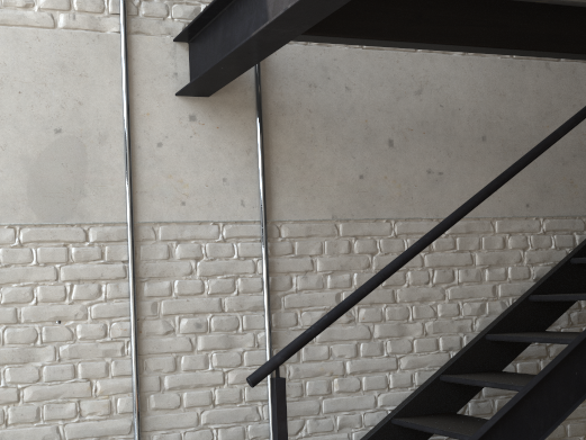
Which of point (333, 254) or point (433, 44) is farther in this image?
point (333, 254)

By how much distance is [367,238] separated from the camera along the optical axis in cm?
450

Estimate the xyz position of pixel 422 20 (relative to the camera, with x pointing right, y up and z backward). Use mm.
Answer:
(456, 701, -3491)

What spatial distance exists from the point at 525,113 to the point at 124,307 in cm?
217

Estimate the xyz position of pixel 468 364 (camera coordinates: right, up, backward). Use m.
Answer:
(0.78, -0.64, -4.37)

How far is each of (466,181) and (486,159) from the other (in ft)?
0.53

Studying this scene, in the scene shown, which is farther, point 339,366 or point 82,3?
point 339,366

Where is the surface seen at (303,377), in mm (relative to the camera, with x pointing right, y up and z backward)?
(46, -685, -4329)

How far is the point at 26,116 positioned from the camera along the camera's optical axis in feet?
13.1

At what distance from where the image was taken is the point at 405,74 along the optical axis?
4624 millimetres

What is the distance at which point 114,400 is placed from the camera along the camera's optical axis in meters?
4.04

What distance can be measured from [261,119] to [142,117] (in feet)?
1.67

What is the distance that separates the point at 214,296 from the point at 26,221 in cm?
82

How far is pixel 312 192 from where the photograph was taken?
4408 millimetres

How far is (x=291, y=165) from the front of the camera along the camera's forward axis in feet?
14.4

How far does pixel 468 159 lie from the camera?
471 centimetres

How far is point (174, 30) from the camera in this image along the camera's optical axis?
4.25 metres

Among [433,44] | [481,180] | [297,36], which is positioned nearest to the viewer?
[297,36]

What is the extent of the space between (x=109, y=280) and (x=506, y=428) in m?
1.67

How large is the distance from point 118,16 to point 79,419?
1643 mm

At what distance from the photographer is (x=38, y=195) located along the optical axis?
13.1 feet

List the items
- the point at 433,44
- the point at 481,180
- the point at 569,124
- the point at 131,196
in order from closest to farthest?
the point at 433,44
the point at 569,124
the point at 131,196
the point at 481,180

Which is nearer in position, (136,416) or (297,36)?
(297,36)
